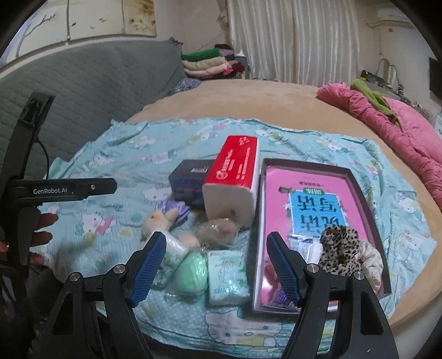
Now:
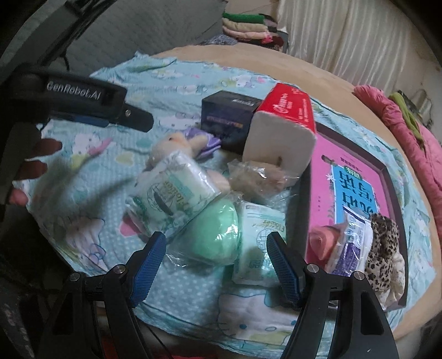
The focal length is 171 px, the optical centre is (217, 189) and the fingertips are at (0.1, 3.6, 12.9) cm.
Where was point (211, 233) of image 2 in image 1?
[187, 276]
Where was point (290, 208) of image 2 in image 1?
[250, 244]
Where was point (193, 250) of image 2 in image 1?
[179, 288]
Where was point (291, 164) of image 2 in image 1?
[242, 213]
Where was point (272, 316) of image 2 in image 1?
[246, 324]
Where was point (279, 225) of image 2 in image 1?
[236, 262]
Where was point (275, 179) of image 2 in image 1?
[226, 230]
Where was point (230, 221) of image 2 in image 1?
[197, 266]
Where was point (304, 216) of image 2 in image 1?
[256, 250]
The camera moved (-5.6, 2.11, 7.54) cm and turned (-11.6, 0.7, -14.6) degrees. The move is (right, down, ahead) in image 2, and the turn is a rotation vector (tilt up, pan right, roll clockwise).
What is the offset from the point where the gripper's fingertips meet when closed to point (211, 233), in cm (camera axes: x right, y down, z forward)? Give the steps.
Match in image 1: (187, 276)
Lens distortion: too large to triangulate
Depth by eye ≈ 12.7 cm
Right of the camera = (x − centre x) × depth ÷ focal length = (211 − 217) × 12.7 ÷ 171 = -0.4 cm
Down from the camera = (y − centre y) × depth ÷ focal length = (233 − 189) × 12.7 ÷ 171 = 3.3 cm
Offset = (right, down, depth) − fingertips = (-0.4, 3.3, 12.7) − (0.1, 3.6, 12.9) = (-0.5, -0.3, -0.2) cm
Is that point where the fingertips would close? yes
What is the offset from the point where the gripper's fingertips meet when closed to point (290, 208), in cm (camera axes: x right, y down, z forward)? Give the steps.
Match in image 1: (250, 244)
Lens distortion: small
With the camera's turn undone = (250, 244) rotated by (11.6, -0.7, 14.6) degrees = (236, 214)
Shift in x = 236 − 290 = -54 px
Pixels from centre = 236 − 217 = 19 px
Depth = (focal length × move right − pixels from centre × move ahead) ÷ shift = (171 × (-5.6) − 19 × 7.54) ÷ (-54) = (-957.6 − 143.26) ÷ (-54) = -1100.86 ÷ (-54) = 20.4 cm
Right of the camera ≈ 9.2 cm
Down from the camera ≈ 2.5 cm
Offset = (right, down, depth) − fingertips = (9.2, 2.5, 20.4) − (0.1, 3.6, 12.9) = (9.1, -1.1, 7.5) cm
Is that point where the fingertips would close? no
